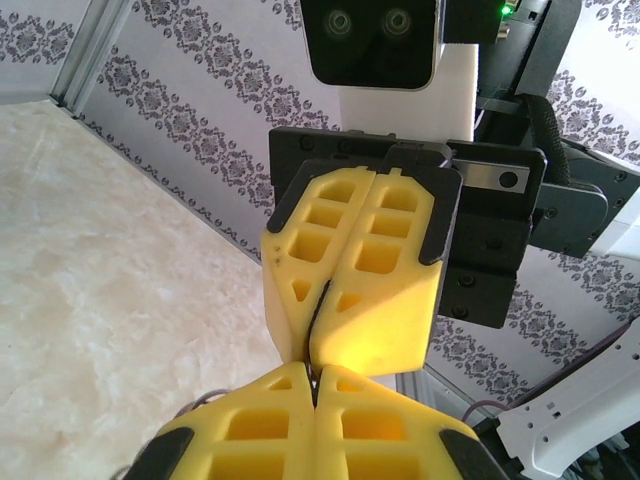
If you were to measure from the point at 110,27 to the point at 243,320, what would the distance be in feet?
1.644

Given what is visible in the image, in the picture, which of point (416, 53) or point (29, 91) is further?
point (29, 91)

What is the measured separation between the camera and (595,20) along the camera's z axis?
529 millimetres

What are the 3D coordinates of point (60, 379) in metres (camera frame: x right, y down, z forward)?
(-0.207, 0.111, 0.318)

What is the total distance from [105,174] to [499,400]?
0.818 m

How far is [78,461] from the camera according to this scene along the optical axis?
0.285 m

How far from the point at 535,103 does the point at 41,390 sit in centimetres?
39.0

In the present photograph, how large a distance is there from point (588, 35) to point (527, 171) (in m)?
0.566

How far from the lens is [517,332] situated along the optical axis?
2.367ft

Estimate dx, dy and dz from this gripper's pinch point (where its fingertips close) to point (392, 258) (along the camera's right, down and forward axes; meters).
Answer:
(0.020, -0.030, 0.010)

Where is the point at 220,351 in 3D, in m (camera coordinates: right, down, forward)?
(-0.107, 0.125, 0.454)

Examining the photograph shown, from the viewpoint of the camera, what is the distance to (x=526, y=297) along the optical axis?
0.693 metres

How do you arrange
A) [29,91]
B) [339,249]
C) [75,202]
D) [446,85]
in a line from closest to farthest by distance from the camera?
[339,249]
[446,85]
[75,202]
[29,91]

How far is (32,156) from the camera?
480mm

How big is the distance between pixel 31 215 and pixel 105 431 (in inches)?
9.76

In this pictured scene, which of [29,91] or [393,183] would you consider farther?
[29,91]

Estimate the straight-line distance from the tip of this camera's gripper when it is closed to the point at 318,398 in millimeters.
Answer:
19

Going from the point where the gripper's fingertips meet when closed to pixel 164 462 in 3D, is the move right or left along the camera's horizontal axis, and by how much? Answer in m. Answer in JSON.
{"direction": "left", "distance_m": 0.022}

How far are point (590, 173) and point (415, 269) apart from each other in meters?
0.179

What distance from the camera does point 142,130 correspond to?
677 millimetres

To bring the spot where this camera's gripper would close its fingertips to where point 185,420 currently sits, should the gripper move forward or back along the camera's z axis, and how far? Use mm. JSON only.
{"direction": "back", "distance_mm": 26}

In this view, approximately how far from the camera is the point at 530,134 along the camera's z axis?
8.21 inches

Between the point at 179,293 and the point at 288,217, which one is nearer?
the point at 288,217

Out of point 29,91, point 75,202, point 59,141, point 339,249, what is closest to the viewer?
point 339,249

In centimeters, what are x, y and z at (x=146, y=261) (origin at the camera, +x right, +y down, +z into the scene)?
(-20.4, 2.2, 48.0)

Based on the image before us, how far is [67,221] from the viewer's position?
0.442 metres

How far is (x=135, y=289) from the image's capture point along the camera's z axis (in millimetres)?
437
